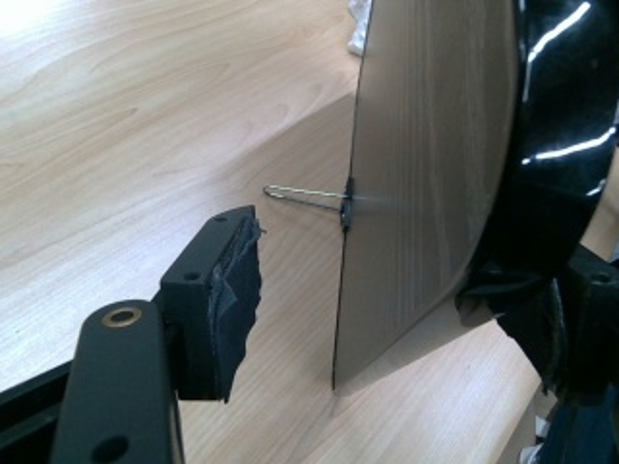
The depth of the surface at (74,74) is 343 millimeters.
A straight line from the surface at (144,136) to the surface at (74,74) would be 74 millimeters long.
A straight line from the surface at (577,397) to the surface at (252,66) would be 391 millimeters long.
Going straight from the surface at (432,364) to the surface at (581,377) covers 290 millimeters.
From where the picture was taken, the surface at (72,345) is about 274 millimeters away.
